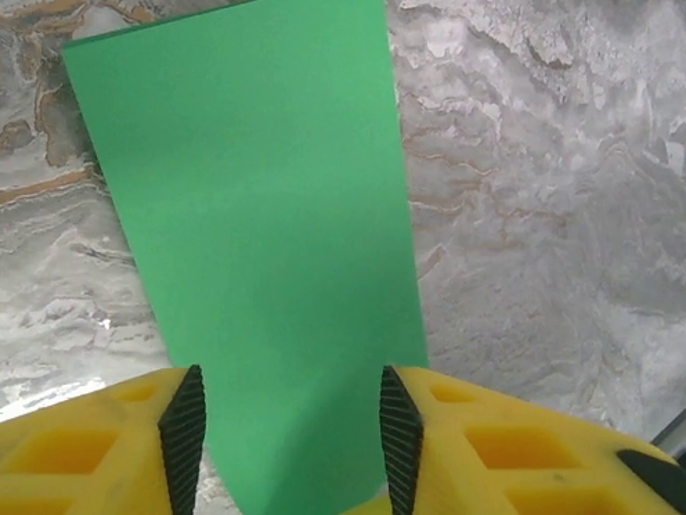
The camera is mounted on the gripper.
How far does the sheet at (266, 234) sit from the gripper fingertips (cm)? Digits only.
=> 7.3
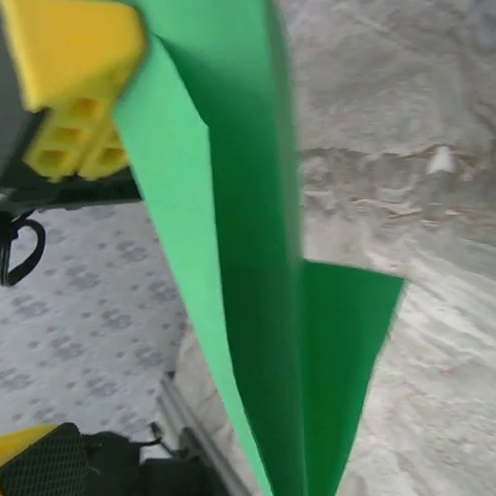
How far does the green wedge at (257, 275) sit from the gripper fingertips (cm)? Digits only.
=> 4.8
